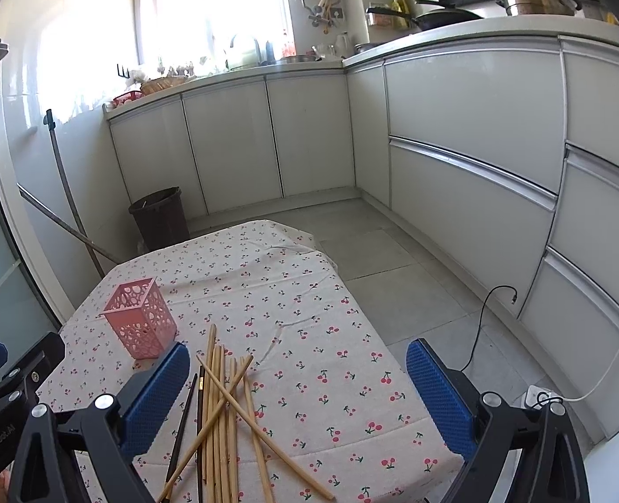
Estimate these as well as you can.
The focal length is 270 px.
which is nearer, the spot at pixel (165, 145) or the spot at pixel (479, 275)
The spot at pixel (479, 275) sits closer.

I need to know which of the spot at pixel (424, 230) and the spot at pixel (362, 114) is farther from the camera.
the spot at pixel (362, 114)

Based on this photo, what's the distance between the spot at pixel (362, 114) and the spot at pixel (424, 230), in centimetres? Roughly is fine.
I'd say 62 centimetres.

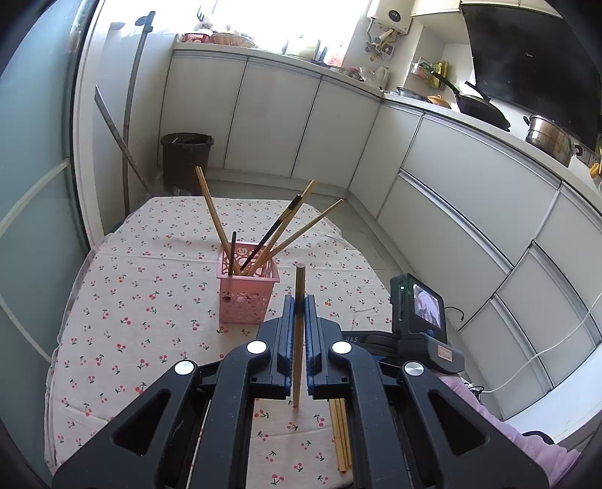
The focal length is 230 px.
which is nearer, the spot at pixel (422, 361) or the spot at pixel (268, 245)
The spot at pixel (422, 361) sits closer.

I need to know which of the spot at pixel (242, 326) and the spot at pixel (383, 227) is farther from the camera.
the spot at pixel (383, 227)

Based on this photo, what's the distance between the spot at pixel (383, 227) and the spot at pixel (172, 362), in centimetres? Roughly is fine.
I'd say 113 centimetres.

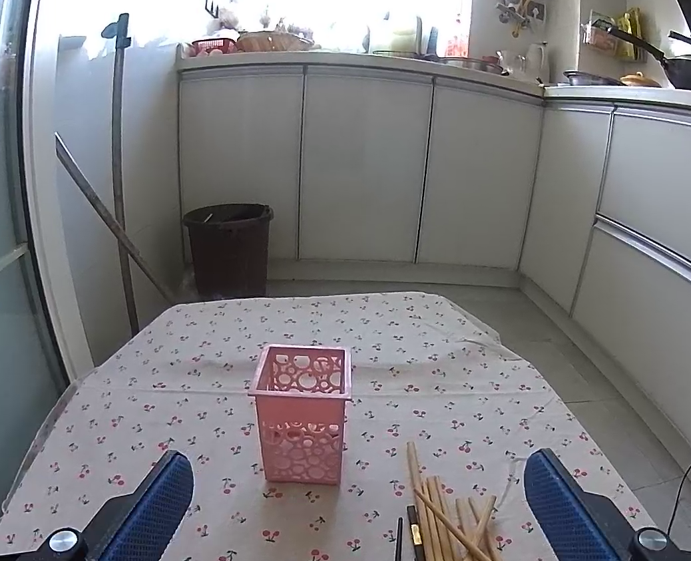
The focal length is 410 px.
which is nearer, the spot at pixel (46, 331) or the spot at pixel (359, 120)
The spot at pixel (46, 331) sits closer.

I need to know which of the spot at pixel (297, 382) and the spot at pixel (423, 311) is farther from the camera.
the spot at pixel (423, 311)

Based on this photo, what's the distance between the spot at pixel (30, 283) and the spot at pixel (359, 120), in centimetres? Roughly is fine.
I'd say 106 centimetres.

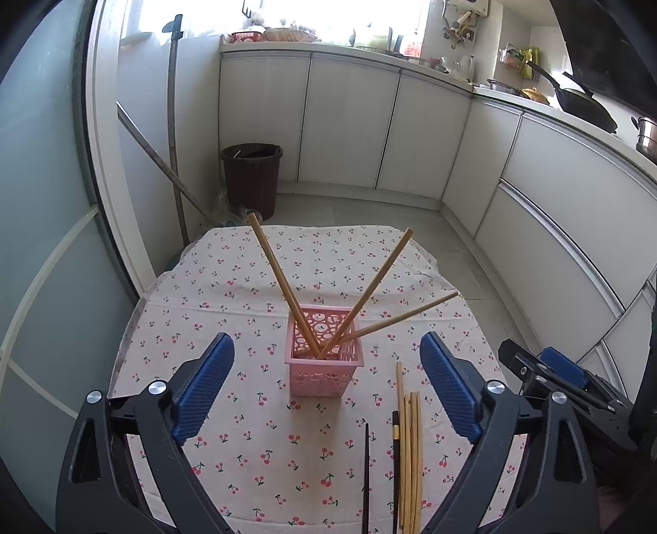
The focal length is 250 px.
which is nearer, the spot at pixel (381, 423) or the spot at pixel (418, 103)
The spot at pixel (381, 423) sits closer.

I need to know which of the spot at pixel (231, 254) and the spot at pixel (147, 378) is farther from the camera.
the spot at pixel (231, 254)

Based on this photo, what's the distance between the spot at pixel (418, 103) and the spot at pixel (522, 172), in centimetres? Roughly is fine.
I'd say 58 centimetres.

